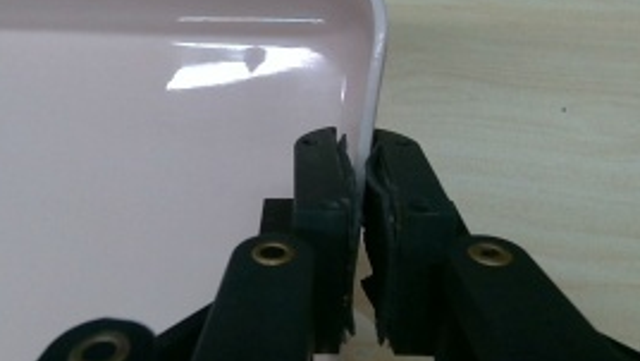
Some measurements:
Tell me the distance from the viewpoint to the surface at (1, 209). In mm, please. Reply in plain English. The depth of the surface at (1, 209) is 183 millimetres.
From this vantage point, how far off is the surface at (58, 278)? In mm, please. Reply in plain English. Looking through the camera, the surface at (58, 278) is about 173 millimetres away.
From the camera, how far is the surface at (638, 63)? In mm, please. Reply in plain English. The estimated depth of the surface at (638, 63) from the camera is 219 millimetres.
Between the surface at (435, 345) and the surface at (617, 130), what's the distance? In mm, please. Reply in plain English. The vector from the surface at (435, 345) to the surface at (617, 130) has a length of 176 millimetres.
